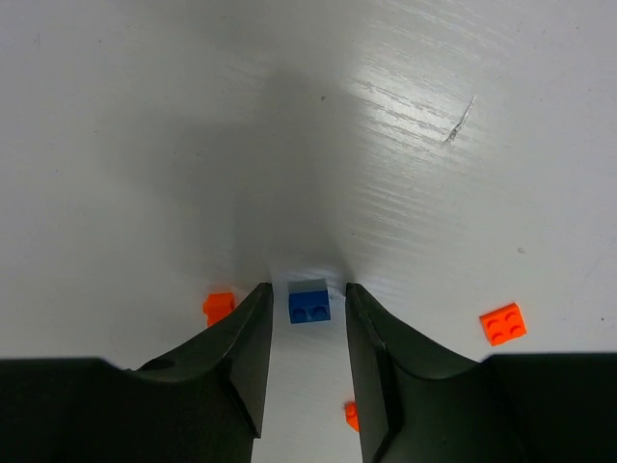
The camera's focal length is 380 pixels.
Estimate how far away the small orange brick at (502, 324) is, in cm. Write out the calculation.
Physical size ≈ 1.6 cm
Endpoints: (485, 331), (521, 317)
Apparent size = sqrt((521 - 485)^2 + (331 - 317)^2) = 39 px
Distance = focal length * physical size / apparent size = 380 * 1.6 / 39 = 15.6 cm
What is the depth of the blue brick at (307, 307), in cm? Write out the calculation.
Physical size ≈ 1.6 cm
Endpoints: (288, 309), (329, 305)
Apparent size = sqrt((329 - 288)^2 + (309 - 305)^2) = 41 px
Distance = focal length * physical size / apparent size = 380 * 1.6 / 41 = 14.8 cm
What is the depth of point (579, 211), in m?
0.14
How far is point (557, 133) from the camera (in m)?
0.13
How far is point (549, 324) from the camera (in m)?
0.16
